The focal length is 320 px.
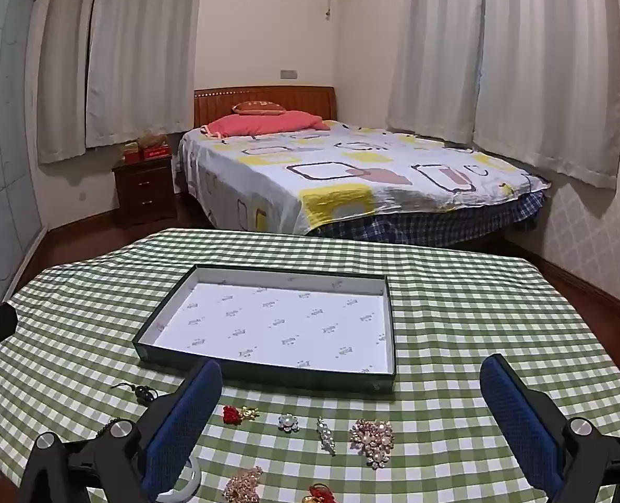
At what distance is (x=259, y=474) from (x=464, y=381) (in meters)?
0.263

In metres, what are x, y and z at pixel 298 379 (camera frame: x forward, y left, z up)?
(0.339, 0.015, -0.142)

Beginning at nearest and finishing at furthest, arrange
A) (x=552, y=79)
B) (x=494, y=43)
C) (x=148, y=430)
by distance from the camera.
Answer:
(x=148, y=430)
(x=552, y=79)
(x=494, y=43)

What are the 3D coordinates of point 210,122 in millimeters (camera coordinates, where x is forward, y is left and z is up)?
(2461, 855, 1089)

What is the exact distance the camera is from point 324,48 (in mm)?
2732

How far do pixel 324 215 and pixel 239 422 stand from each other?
1.948 feet

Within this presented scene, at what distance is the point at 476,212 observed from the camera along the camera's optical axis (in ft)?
3.716

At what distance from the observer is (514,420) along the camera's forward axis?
0.072m

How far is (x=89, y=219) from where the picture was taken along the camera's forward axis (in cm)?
224.2

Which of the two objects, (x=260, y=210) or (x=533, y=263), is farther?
(x=533, y=263)

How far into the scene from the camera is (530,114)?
51.13 inches

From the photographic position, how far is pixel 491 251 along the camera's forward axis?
1579 mm

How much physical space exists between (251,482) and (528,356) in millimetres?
394

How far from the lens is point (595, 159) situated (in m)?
1.047

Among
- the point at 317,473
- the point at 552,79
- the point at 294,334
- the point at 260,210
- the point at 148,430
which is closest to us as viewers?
the point at 148,430

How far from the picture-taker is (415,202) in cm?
95.8

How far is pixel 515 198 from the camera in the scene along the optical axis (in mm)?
1256

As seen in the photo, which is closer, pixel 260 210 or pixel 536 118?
pixel 260 210

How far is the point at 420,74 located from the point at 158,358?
2.319 m

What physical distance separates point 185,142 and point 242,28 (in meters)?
1.183

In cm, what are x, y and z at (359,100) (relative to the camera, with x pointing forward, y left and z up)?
(266.0, -41.3, 137.7)

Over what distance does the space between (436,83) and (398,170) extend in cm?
119.9
